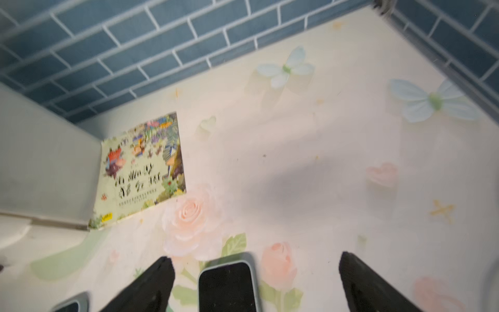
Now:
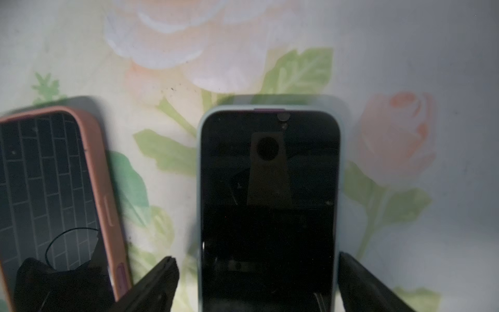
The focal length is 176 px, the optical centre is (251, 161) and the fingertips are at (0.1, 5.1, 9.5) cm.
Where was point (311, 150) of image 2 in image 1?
[240, 281]
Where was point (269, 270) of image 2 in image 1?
out of view
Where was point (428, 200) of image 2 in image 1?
[302, 293]
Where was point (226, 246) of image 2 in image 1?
out of view
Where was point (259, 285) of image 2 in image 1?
out of view
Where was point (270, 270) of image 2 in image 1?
out of view
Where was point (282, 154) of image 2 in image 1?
[230, 285]
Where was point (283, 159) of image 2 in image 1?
[230, 287]
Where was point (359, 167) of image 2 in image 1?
[266, 283]
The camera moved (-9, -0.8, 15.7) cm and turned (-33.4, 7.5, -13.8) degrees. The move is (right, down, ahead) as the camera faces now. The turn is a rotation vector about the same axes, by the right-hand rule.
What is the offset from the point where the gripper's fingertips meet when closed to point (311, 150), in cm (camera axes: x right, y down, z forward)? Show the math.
Match in image 1: (240, 281)
Lens distortion: small
Without the rotation = (240, 281) rotated by (33.4, -7.5, 13.8) degrees = (207, 158)
Disparity in x = 207 − 311 = -104 px
Pixels from centre = 207 − 251 = -44 px
Depth = (focal length × move right − pixels from centre × move ahead) / disparity = (176 × (-9) − (-44) × 15.7) / (-104) = (-1584 − (-690.8)) / (-104) = -893.2 / (-104) = 8.6 cm
Right of the camera = (x − centre x) × depth / focal length = (311 − 251) × 8.6 / 176 = 2.9 cm
Down from the camera = (y − centre y) × depth / focal length = (150 − 161) × 8.6 / 176 = -0.5 cm
From the fingertips = (right, down, depth) − fingertips = (2.9, -0.5, 8.6) − (0.1, 5.1, 9.5) = (2.8, -5.6, -0.9) cm
Between the fingers? no
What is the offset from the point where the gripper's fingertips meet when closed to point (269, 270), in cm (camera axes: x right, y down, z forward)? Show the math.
Match in image 1: out of view, so can't triangulate
Depth by eye ≈ 9.7 cm
Right of the camera ≈ 1.0 cm
Down from the camera ≈ 5.6 cm
From the fingertips = (right, down, depth) − fingertips = (1.0, 5.6, 9.7) − (0.1, 5.1, 9.5) = (0.9, 0.5, 0.2) cm
Between the fingers? yes
